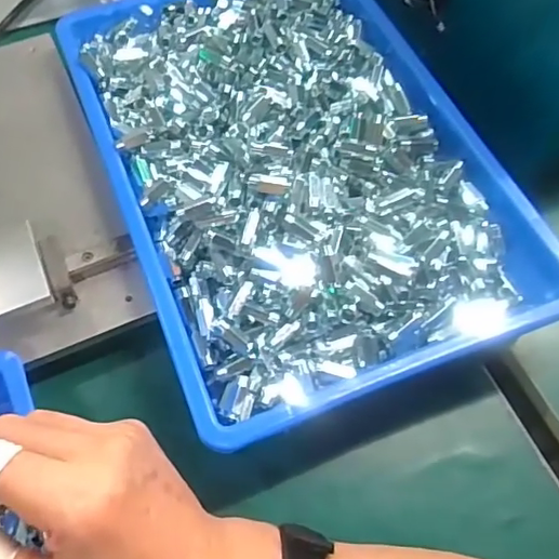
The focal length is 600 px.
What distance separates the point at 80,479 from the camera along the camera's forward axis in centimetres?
24.5

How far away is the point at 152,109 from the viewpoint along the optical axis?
1.368 feet

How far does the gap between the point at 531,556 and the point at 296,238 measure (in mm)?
221

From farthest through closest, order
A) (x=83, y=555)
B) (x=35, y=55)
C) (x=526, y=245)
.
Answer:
(x=35, y=55)
(x=526, y=245)
(x=83, y=555)

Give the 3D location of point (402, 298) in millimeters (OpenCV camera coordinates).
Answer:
(75, 12, 375)

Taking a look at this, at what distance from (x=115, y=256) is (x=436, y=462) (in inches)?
9.44

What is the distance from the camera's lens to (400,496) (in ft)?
1.207

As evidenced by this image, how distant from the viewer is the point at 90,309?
388 millimetres

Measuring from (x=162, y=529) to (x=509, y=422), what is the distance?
0.236 meters

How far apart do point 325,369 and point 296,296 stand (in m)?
0.047

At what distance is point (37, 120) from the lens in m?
0.451

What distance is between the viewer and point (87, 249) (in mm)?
404

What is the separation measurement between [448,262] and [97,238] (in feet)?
0.769

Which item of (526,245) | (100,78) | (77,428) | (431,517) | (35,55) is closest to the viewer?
(77,428)

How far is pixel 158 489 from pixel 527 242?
0.889ft

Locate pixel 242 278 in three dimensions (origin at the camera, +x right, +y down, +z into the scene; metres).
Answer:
(-0.024, -0.001, 0.388)

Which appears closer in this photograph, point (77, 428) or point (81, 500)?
point (81, 500)

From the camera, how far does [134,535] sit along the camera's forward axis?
0.824 ft

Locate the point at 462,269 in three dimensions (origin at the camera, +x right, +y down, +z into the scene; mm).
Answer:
(117, -7, 397)

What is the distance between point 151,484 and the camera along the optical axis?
0.268m

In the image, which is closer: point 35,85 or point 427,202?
point 427,202

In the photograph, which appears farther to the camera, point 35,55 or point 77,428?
point 35,55

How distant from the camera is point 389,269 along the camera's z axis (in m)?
0.372
